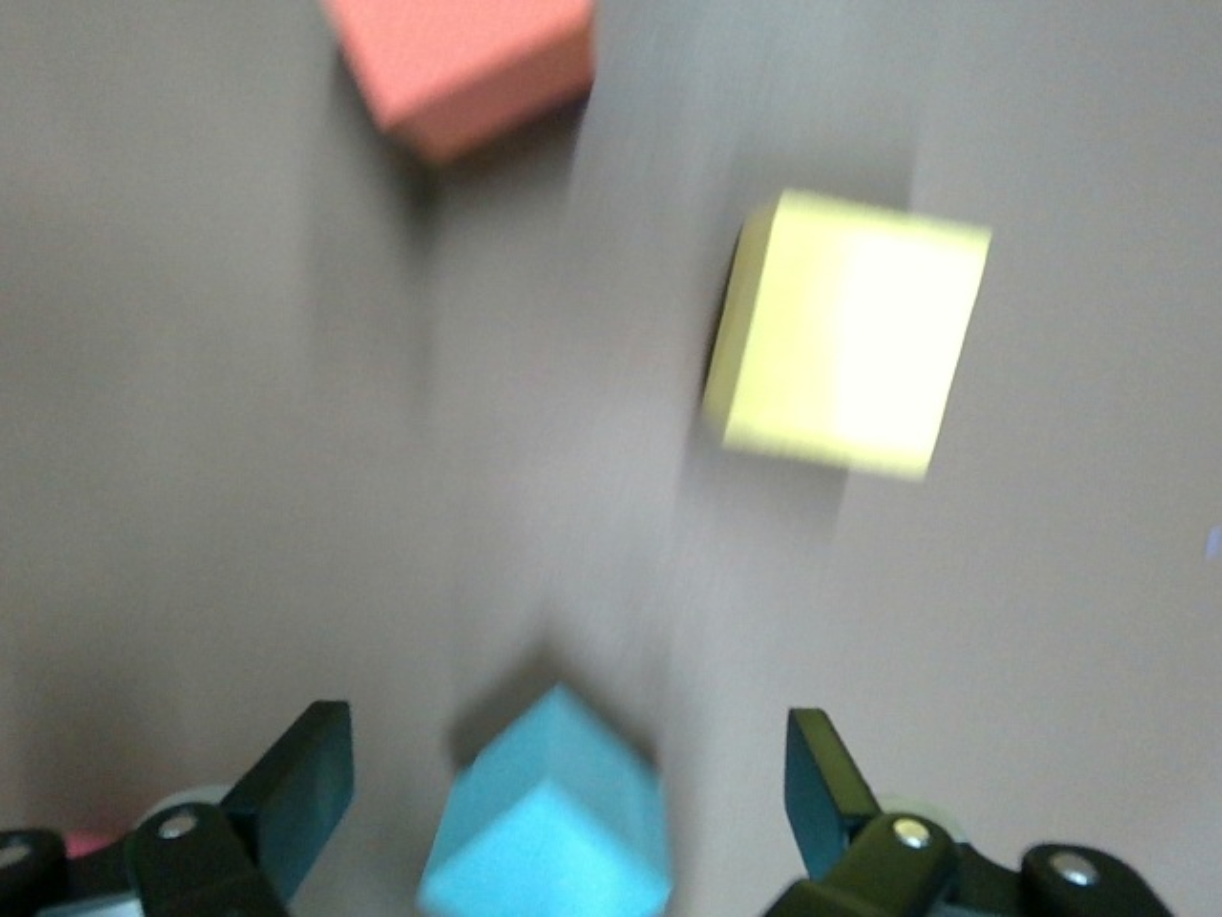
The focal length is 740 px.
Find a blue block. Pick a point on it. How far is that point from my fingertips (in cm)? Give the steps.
Where the fingertips would meet: at (570, 746), depth ~ 16.4 cm
Blue block: at (550, 812), depth ~ 23.8 cm
Ahead = object depth - fingertip depth = 23.8 - 16.4 = 7.4 cm
Right of the fingertips ~ -1.1 cm
Down from the fingertips ~ 5.0 cm
Distance = sqrt(ahead**2 + right**2 + down**2) = sqrt(7.4**2 + (-1.1)**2 + 5.0**2) = 9.0 cm
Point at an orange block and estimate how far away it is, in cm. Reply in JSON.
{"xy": [468, 67], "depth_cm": 19.1}
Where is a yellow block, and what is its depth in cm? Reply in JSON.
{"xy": [850, 335], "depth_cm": 20.5}
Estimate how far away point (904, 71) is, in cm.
24.4
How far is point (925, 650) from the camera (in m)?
0.288
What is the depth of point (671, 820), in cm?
30.4
